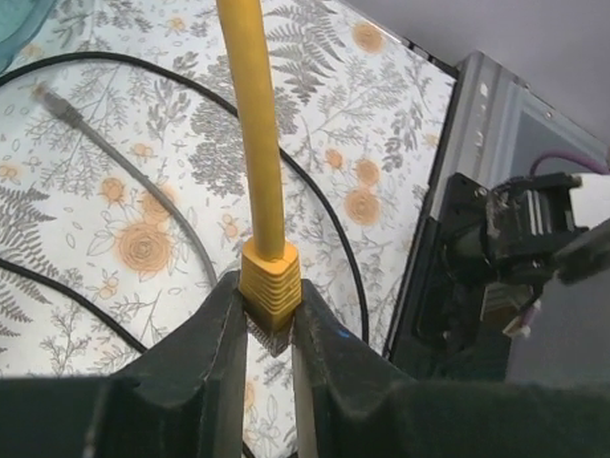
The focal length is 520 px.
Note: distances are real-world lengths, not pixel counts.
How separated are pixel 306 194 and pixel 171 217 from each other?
0.442 feet

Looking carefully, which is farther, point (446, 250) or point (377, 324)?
point (446, 250)

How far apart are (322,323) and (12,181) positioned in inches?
14.76

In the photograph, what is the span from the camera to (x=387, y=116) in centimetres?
58.2

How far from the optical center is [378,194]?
0.541 meters

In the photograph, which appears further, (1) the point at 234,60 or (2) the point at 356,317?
(2) the point at 356,317

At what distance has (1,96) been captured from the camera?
0.408 metres

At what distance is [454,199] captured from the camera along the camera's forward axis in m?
0.573

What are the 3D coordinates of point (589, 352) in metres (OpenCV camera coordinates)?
(0.320, 0.139, 0.601)

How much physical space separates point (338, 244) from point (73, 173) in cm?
24.6

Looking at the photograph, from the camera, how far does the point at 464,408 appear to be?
3.3cm

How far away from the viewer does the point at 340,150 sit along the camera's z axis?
0.539 m

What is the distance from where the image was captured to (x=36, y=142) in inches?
16.10

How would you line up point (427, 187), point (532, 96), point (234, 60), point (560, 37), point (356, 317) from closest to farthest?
point (234, 60) → point (356, 317) → point (427, 187) → point (560, 37) → point (532, 96)

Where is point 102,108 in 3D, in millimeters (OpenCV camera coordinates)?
(-176, -105, 443)

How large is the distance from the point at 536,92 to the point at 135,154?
0.539 m

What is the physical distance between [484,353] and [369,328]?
0.439 ft

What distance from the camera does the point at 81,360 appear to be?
1.230ft

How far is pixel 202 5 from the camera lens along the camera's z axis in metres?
0.522

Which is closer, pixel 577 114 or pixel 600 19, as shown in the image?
pixel 600 19

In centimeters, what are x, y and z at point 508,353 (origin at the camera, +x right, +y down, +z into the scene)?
(20.9, 12.8, 54.7)

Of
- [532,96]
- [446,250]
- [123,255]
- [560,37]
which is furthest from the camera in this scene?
[532,96]

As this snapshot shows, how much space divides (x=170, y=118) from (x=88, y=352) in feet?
0.706
